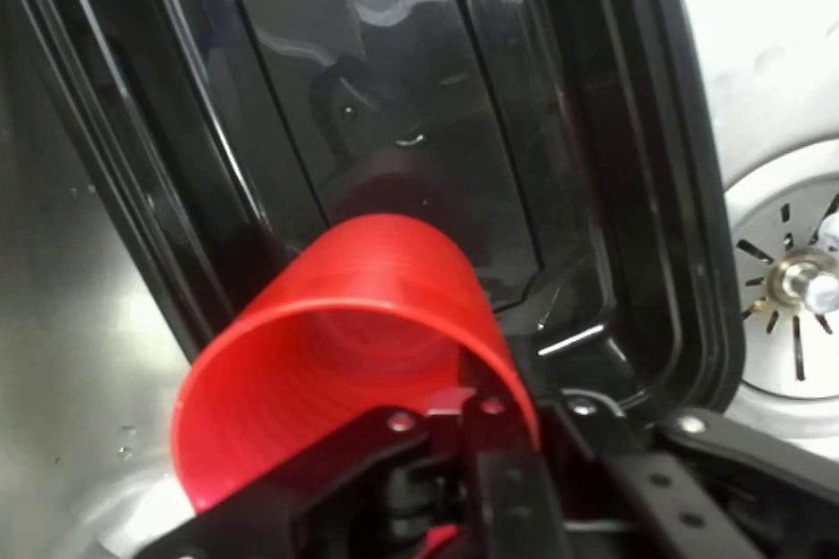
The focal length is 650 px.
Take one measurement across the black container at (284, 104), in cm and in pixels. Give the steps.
Actual size: about 16.3 cm
Edge pixels: (104, 199), (721, 199)
Size in the image = 721 - 104 = 617 px
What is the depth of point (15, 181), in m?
0.204
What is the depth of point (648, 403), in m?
0.205
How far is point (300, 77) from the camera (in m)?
0.203
